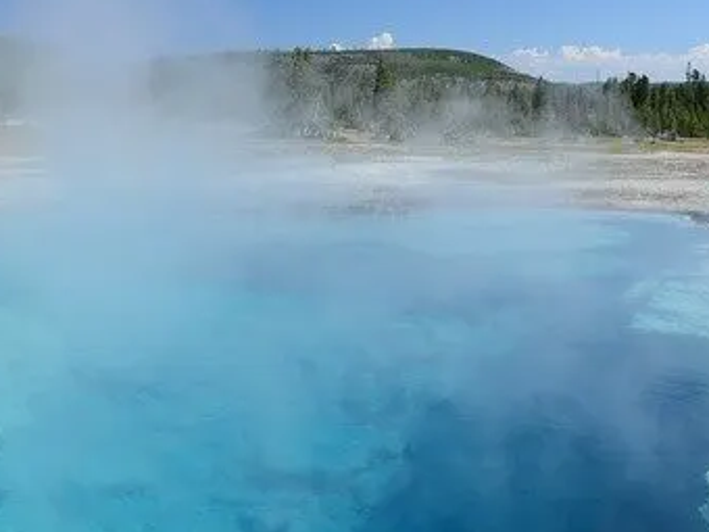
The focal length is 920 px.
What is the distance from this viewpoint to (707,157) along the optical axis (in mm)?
32602

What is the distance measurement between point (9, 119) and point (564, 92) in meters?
36.2

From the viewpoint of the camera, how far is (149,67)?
57869 mm

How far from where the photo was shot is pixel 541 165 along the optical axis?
31.3 metres

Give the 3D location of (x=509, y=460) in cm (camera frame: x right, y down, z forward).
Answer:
(130, 162, 760)

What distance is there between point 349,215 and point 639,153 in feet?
60.8

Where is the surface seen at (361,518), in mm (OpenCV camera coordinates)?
(56, 1877, 6750)

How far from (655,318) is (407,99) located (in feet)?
147

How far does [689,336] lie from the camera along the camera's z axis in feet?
35.4

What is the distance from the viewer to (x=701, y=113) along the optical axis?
47.1 metres

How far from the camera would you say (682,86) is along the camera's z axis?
57.2 meters

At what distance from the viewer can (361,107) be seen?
5428 centimetres

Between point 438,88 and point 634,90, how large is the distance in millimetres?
12309

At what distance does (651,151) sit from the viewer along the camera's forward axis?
36249 millimetres

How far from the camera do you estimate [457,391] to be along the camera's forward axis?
9266mm

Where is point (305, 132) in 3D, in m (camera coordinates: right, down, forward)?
(-2.44, -6.67, 46.54)

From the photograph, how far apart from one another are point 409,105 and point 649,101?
44.7 ft
